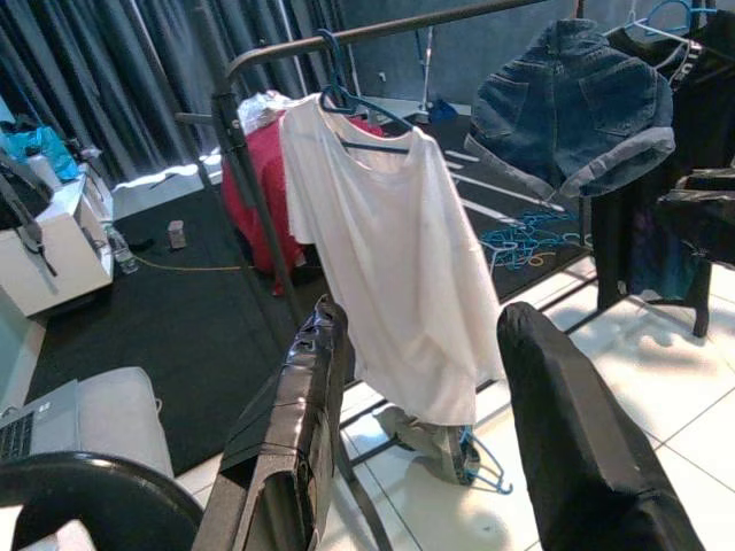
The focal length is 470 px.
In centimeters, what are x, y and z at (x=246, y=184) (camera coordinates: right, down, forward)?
(-17.5, -12.5, 64.6)

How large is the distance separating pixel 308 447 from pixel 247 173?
62.4 cm

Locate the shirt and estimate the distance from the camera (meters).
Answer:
[392, 251], 0.753 meters

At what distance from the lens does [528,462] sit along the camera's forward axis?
0.260ft

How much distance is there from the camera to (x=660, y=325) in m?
1.344

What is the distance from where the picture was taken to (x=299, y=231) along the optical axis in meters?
0.821

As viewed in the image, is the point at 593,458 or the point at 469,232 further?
the point at 469,232

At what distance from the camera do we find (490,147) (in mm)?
944

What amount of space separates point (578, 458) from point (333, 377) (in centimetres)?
4.0

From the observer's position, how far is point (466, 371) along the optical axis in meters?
0.808

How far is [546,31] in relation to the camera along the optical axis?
861mm

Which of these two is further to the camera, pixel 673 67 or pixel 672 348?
pixel 672 348

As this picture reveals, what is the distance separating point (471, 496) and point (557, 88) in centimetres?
86.7

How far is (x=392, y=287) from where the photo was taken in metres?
0.790

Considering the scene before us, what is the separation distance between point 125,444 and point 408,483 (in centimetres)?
60.9

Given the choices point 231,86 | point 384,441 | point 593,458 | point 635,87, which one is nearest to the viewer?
point 593,458

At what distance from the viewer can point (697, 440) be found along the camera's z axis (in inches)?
40.29

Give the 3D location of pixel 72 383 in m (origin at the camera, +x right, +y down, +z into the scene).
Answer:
(-0.662, 0.245, 1.017)
